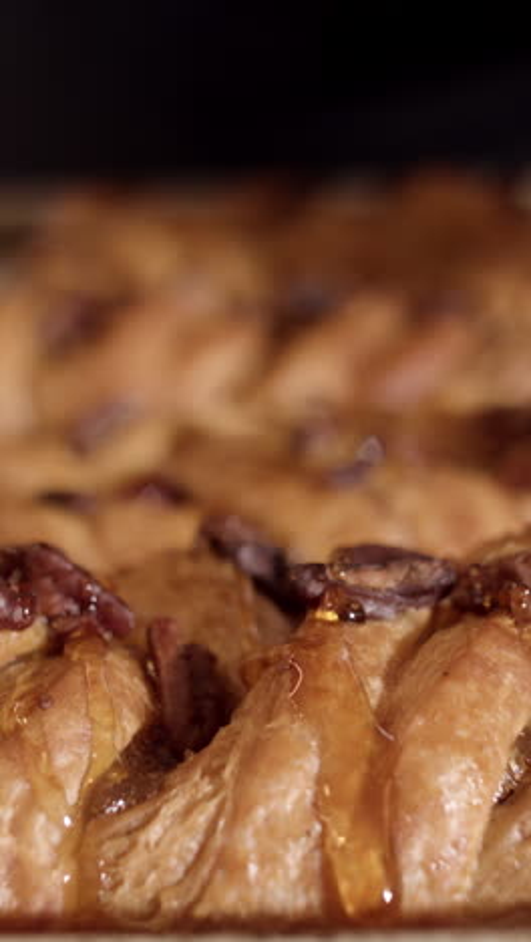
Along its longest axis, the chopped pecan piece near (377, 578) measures 1.7cm.
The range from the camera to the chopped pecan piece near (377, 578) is 18.4cm.
